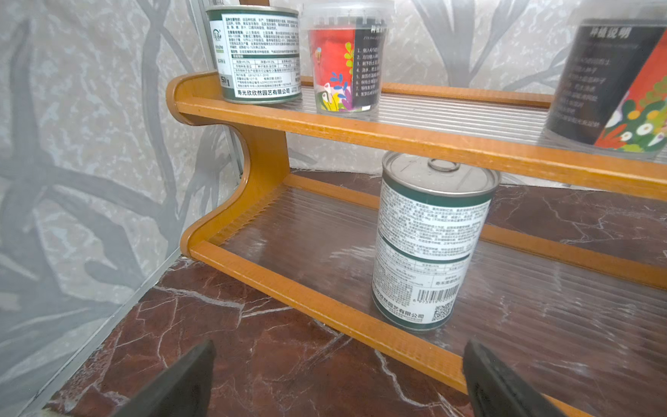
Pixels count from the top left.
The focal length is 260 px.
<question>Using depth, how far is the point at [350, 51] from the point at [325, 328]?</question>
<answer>8.2 in</answer>
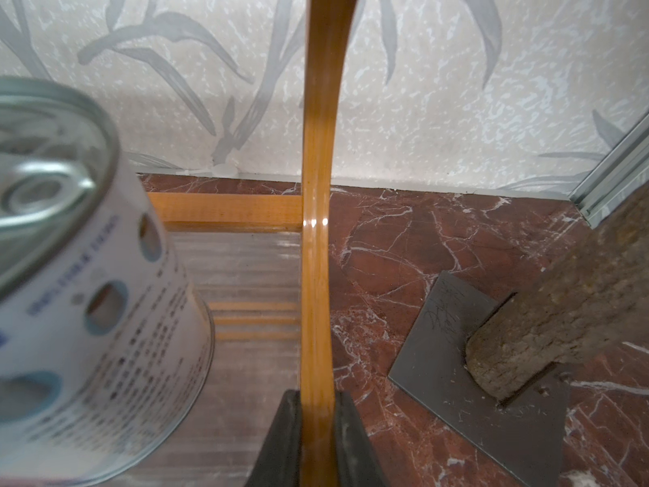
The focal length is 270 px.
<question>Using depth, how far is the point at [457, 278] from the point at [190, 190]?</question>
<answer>14.6 in</answer>
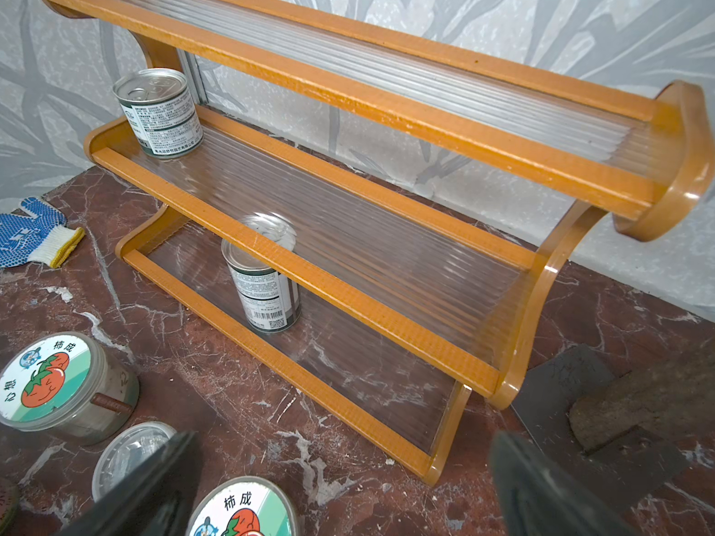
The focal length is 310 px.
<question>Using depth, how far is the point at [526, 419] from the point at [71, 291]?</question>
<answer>24.4 in</answer>
